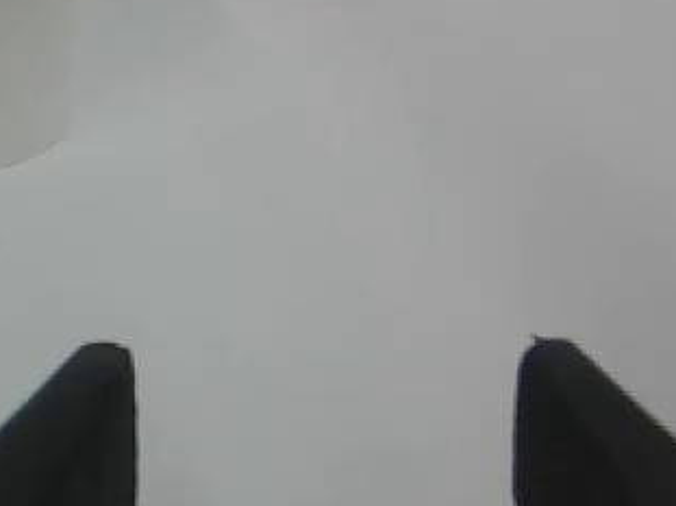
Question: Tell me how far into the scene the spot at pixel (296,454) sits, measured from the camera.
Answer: Roughly 25.0 cm from the viewpoint.

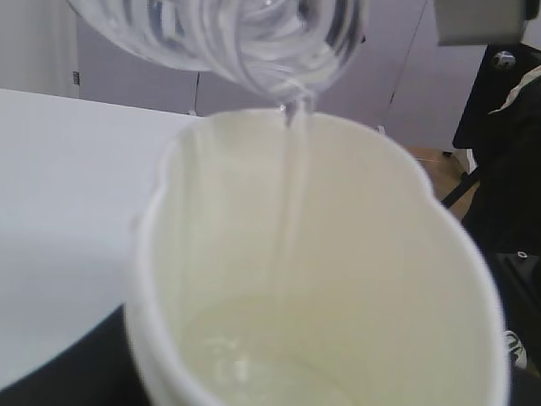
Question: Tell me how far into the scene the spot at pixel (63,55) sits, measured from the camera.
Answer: Roughly 133.7 cm from the viewpoint.

